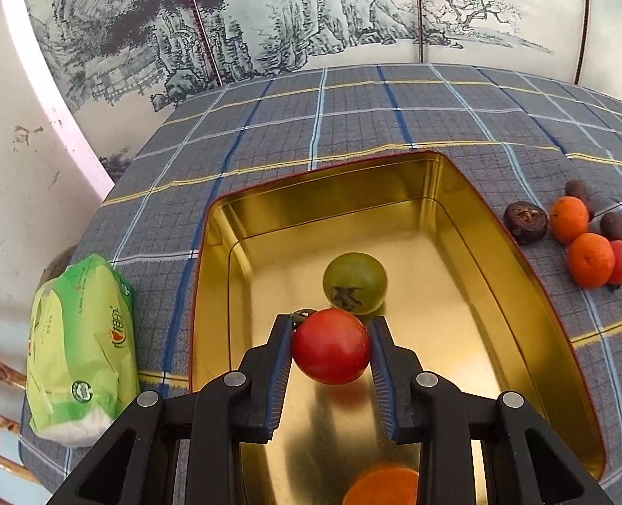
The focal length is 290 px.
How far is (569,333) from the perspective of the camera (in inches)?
5.25

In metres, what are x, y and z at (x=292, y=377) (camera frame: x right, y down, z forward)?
(-0.011, 0.074, 0.162)

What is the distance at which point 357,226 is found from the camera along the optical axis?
22.2 centimetres

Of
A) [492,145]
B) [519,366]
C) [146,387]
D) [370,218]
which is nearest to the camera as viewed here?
[519,366]

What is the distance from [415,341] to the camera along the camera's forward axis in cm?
16.2

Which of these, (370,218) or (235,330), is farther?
(370,218)

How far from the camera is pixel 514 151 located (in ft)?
0.78

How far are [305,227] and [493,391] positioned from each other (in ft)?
0.59

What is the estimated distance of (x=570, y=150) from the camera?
241mm

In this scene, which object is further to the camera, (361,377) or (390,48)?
(390,48)

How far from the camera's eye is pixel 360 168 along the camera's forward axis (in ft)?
0.65

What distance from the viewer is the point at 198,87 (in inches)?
23.81

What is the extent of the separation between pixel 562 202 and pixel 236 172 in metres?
0.32

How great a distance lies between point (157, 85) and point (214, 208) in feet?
2.11

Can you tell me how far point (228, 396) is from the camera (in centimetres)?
6.9

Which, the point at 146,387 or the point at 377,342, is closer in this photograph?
the point at 377,342

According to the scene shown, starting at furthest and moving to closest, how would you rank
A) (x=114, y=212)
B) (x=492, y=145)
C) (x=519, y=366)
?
(x=114, y=212), (x=492, y=145), (x=519, y=366)

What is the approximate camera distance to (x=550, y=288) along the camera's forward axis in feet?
0.52

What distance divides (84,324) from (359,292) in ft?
0.59

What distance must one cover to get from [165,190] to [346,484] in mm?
339

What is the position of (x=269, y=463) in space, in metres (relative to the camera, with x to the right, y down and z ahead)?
(-0.025, 0.117, 0.131)

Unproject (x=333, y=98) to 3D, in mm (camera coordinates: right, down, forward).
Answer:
(30, -228, 389)

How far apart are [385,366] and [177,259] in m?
0.21
